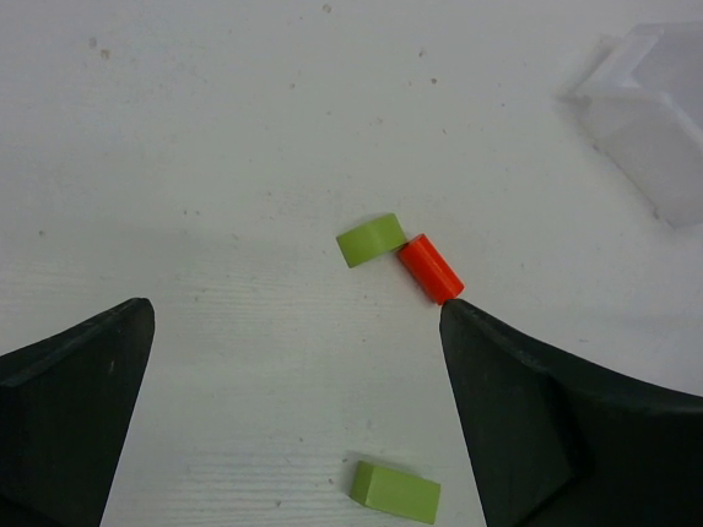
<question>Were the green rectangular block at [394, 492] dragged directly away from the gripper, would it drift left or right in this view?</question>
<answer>right</answer>
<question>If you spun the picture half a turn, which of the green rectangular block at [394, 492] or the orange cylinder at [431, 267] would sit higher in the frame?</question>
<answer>the green rectangular block</answer>
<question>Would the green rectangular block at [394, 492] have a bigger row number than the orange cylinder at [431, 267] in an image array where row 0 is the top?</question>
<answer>yes</answer>
